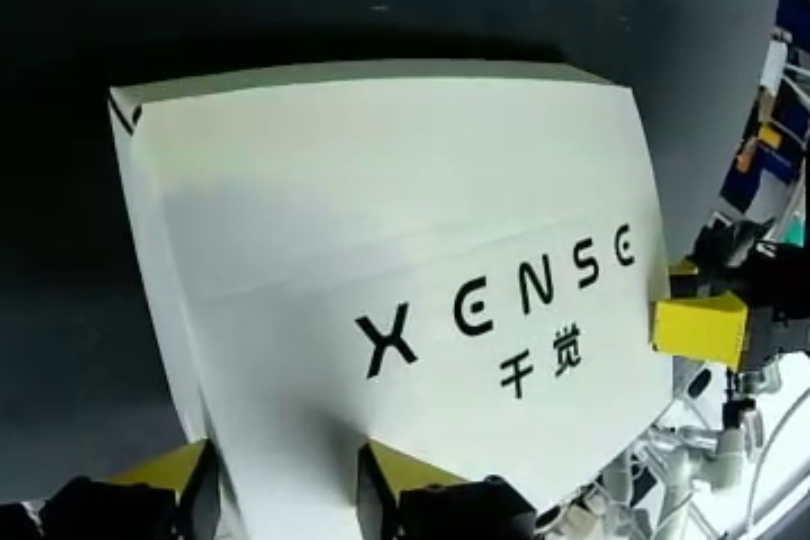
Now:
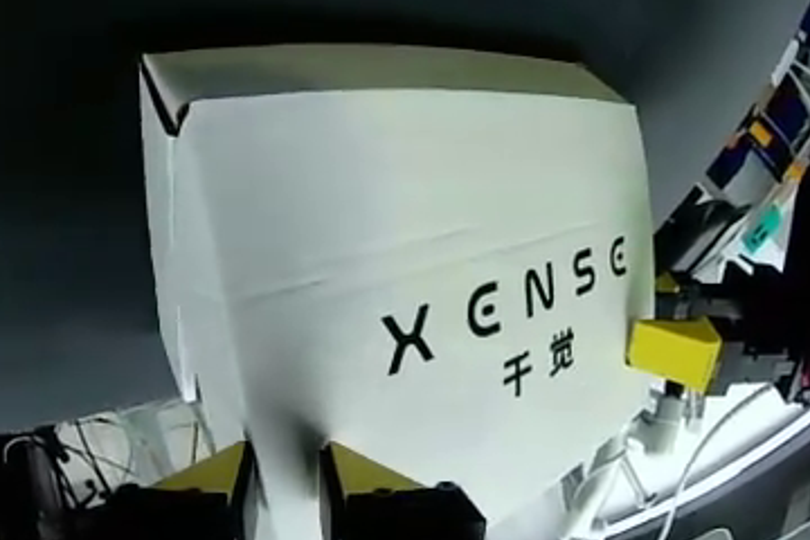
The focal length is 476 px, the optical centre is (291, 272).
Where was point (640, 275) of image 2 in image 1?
moved
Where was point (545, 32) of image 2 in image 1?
[530, 35]
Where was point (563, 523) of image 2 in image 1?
out of view
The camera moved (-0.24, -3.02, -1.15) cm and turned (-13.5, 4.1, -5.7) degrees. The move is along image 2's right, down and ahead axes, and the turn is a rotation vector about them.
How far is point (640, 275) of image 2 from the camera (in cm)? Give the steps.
In image 1: it moved, so can't triangulate
Depth ~ 16.8 cm
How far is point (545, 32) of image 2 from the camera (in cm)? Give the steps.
In image 1: (530, 35)
Lens distortion: too large to triangulate
Depth ~ 16.4 cm
